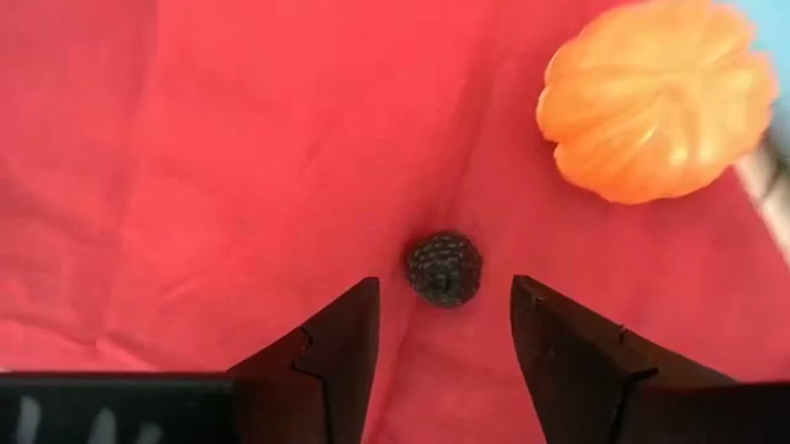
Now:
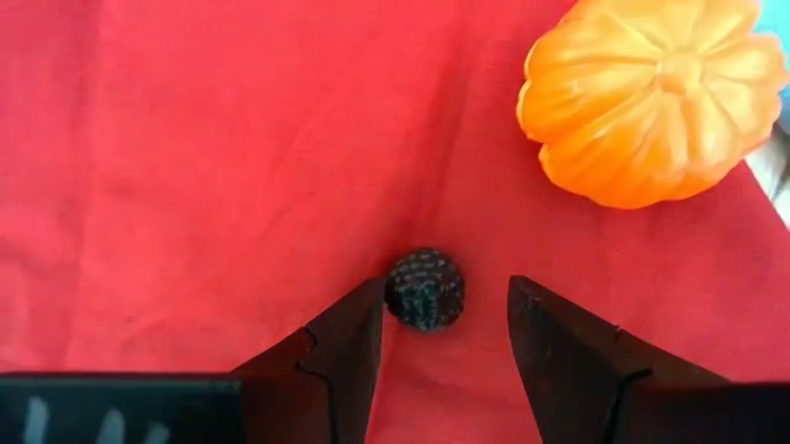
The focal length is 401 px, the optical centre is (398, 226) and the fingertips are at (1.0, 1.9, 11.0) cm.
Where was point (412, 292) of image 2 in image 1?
[436, 267]
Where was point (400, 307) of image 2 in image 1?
[423, 281]
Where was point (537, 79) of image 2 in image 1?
[556, 85]
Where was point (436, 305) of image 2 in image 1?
[458, 279]
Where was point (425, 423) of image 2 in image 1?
[438, 393]
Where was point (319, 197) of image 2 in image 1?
[349, 183]
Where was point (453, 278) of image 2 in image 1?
[471, 257]
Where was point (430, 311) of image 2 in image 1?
[452, 284]
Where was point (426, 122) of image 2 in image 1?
[451, 121]
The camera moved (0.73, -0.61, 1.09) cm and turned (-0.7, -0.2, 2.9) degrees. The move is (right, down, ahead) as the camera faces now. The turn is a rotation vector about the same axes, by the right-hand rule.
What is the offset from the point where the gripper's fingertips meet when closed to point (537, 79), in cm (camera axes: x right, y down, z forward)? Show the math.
In image 1: (556, 85)
Lens distortion: small
Without the rotation = (556, 85) rotated by (0.7, 0.2, -2.9) degrees = (551, 71)
Disparity in x = 551 − 537 = 14 px
Pixels from centre = 551 − 398 = 153 px
Depth = (focal length × move right − pixels from centre × move ahead) ÷ disparity = (401 × 0.73 − 153 × 1.09) ÷ 14 = (292.73 − 166.77) ÷ 14 = 125.96 ÷ 14 = 9.0 cm
Right of the camera = (x − centre x) × depth ÷ focal length = (537 − 398) × 9.0 ÷ 401 = 3.1 cm
Down from the camera = (y − centre y) × depth ÷ focal length = (79 − 226) × 9.0 ÷ 401 = -3.3 cm
From the fingertips = (right, down, depth) − fingertips = (3.1, -3.3, 9.0) − (1.0, 1.9, 11.0) = (2.1, -5.2, -2.0) cm
Would closing now pinch that exact spot? no
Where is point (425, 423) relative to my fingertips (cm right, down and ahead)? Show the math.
In image 1: (438, 393)
Lens distortion: small
Without the rotation = (438, 393) rotated by (0.7, 0.2, -2.9) degrees = (447, 385)
Disparity in y = 385 − 423 = -38 px
Pixels from centre = 385 − 226 = 159 px
Depth = (focal length × move down − pixels from centre × move ahead) ÷ disparity = (401 × (-0.61) − 159 × 1.09) ÷ (-38) = (-244.61 − 173.31) ÷ (-38) = -417.92 ÷ (-38) = 11.0 cm
Right of the camera = (x − centre x) × depth ÷ focal length = (425 − 398) × 11.0 ÷ 401 = 0.7 cm
Down from the camera = (y − centre y) × depth ÷ focal length = (423 − 226) × 11.0 ÷ 401 = 5.4 cm
From the fingertips = (right, down, depth) − fingertips = (0.7, 5.4, 11.0) − (1.0, 1.9, 11.0) = (-0.3, 3.5, 0.0) cm
Would closing now pinch that exact spot? no
